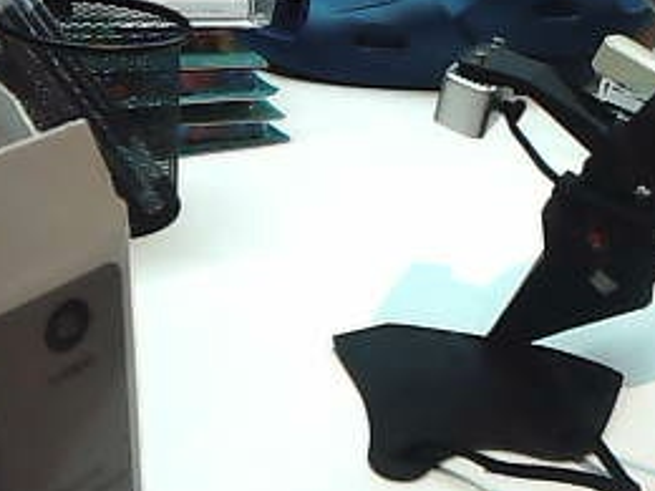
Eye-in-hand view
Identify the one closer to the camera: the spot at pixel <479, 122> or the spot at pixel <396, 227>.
the spot at pixel <479, 122>
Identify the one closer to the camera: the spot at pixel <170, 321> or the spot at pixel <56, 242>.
the spot at pixel <56, 242>
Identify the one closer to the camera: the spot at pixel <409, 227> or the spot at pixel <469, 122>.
the spot at pixel <469, 122>
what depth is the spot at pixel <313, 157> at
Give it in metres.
approx. 0.713 meters
